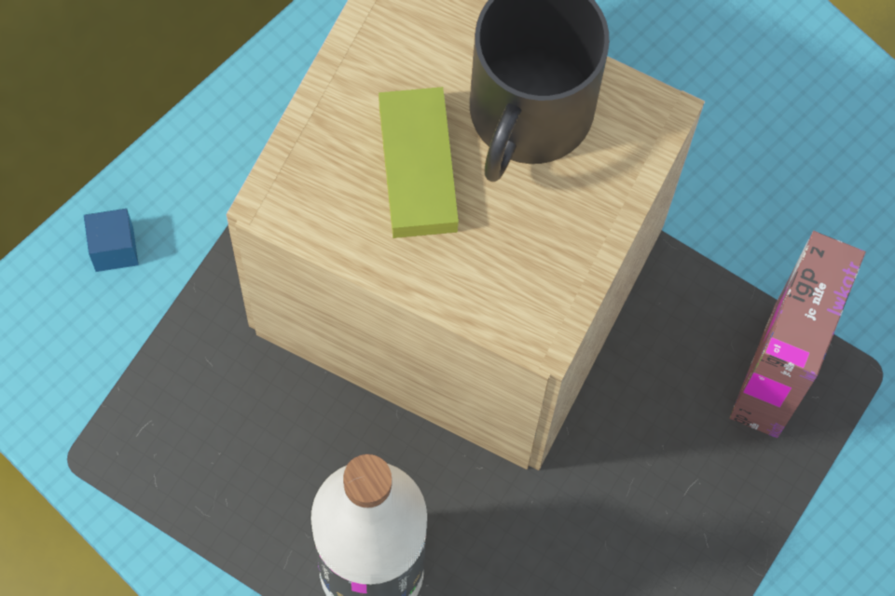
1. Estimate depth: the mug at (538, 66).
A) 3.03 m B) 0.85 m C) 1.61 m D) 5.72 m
C
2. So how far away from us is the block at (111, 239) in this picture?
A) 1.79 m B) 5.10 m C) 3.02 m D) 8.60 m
A
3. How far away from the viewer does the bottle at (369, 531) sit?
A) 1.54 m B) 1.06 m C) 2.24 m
A
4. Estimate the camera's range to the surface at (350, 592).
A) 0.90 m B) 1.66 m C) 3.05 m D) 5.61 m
B
